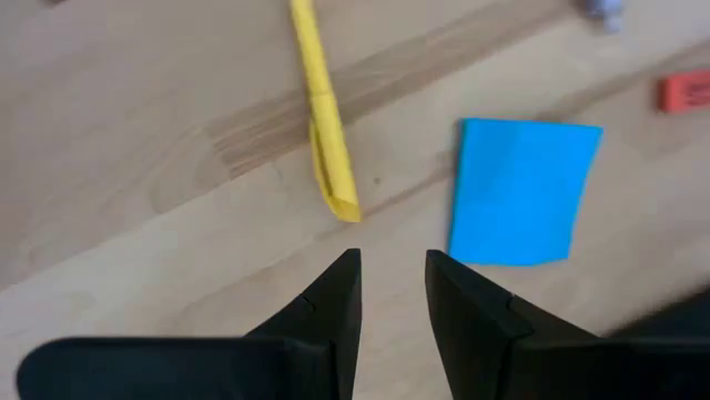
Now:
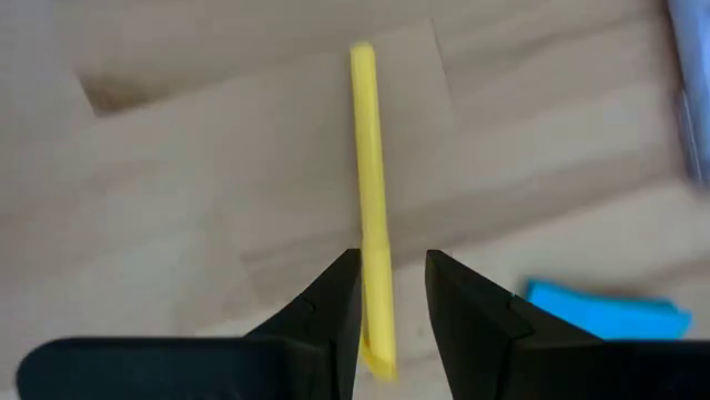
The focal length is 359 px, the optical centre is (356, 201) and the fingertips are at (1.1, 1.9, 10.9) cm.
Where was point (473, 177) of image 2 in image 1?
[398, 29]
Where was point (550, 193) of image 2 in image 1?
[467, 38]
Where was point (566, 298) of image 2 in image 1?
[497, 130]
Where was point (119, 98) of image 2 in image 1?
out of view
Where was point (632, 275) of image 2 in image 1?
[549, 104]
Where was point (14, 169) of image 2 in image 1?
out of view
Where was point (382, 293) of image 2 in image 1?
[335, 142]
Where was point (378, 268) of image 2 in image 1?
[327, 115]
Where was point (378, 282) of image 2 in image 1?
[330, 132]
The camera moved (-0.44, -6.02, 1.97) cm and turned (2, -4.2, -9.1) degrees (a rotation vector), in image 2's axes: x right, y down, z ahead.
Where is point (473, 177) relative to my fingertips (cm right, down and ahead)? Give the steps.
Match in image 1: (398, 29)
Lens distortion: small
Without the rotation = (398, 29) rotated by (-2, 4.2, 9.1) degrees = (450, 53)
Parallax in y = 53 - 177 = -124 px
Pixels from centre = 53 - 201 = -148 px
Depth = (focal length * move down - pixels from centre * move ahead) / parallax = (359 * (-6.02) - (-148) * 1.97) / (-124) = (-2161.18 - (-291.56)) / (-124) = -1869.62 / (-124) = 15.1 cm
Right of the camera = (x - centre x) * depth / focal length = (473 - 356) * 15.1 / 359 = 4.9 cm
Down from the camera = (y - centre y) * depth / focal length = (177 - 201) * 15.1 / 359 = -1.0 cm
From the fingertips = (right, down, depth) - fingertips = (4.9, -1.0, 15.1) - (1.1, 1.9, 10.9) = (3.8, -2.9, 4.2) cm
Between the fingers? no
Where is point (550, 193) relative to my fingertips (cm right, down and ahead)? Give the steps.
Match in image 1: (467, 38)
Lens distortion: small
Without the rotation = (467, 38) rotated by (-2, 4.2, 9.1) degrees = (519, 70)
Parallax in y = 70 - 193 = -123 px
Pixels from centre = 70 - 201 = -131 px
Depth = (focal length * move down - pixels from centre * move ahead) / parallax = (359 * (-6.02) - (-131) * 1.97) / (-123) = (-2161.18 - (-258.07)) / (-123) = -1903.11 / (-123) = 15.5 cm
Right of the camera = (x - centre x) * depth / focal length = (550 - 356) * 15.5 / 359 = 8.4 cm
Down from the camera = (y - centre y) * depth / focal length = (193 - 201) * 15.5 / 359 = -0.3 cm
From the fingertips = (right, down, depth) - fingertips = (8.4, -0.3, 15.5) - (1.1, 1.9, 10.9) = (7.3, -2.2, 4.6) cm
Between the fingers? no
